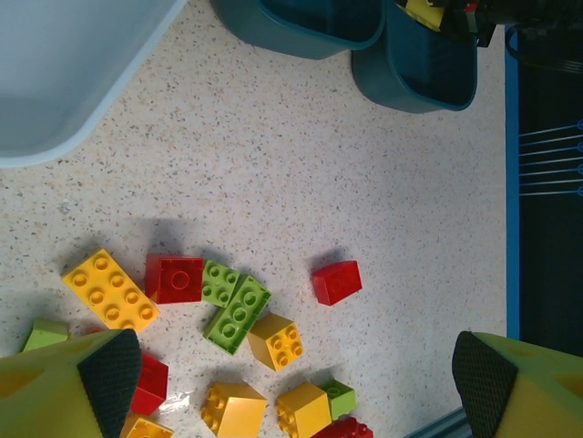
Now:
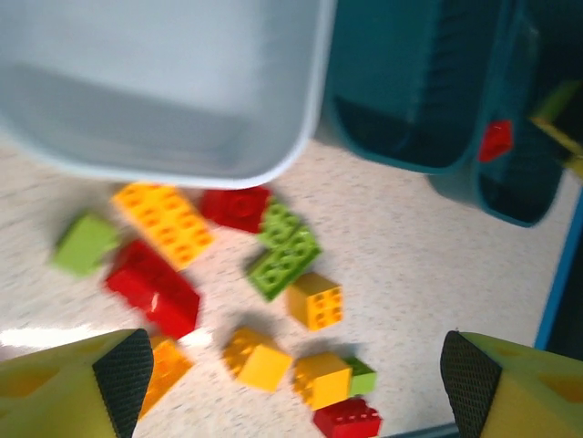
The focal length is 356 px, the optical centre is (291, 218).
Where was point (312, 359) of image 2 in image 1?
[291, 394]
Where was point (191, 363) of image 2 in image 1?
[173, 430]
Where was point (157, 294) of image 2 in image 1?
hidden
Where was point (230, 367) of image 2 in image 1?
[210, 425]
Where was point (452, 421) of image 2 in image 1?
[449, 414]
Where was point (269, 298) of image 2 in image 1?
[231, 351]
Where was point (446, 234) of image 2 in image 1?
[390, 244]
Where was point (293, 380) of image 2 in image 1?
[278, 419]
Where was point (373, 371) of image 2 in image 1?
[351, 389]
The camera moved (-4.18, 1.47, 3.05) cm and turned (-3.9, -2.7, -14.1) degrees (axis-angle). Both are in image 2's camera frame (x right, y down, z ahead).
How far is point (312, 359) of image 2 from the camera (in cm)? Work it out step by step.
In image 1: (291, 394)
Lens distortion: small
With the camera's turn undone = (291, 394) rotated by (3.9, 2.7, 14.1) degrees = (269, 362)
Parallax in x = 269 - 312 = -43 px
Pixels from centre = 269 - 291 = -22 px
Depth = (focal length · move right - pixels from centre · move ahead) / parallax = (356 · (-4.18) - (-22) · 3.05) / (-43) = (-1488.08 - (-67.1)) / (-43) = -1420.98 / (-43) = 33.0 cm
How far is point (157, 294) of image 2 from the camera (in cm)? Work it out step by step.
In image 1: hidden, so can't triangulate
Depth ≈ 21.4 cm
